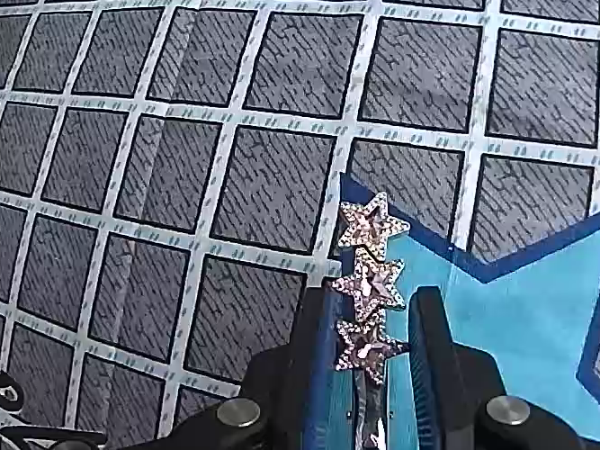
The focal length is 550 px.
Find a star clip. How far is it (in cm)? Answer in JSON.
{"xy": [370, 229], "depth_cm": 13.3}
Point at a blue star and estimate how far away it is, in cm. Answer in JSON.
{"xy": [534, 307], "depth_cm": 14.8}
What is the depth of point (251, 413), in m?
0.078
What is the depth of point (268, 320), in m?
0.161
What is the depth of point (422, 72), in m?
0.172
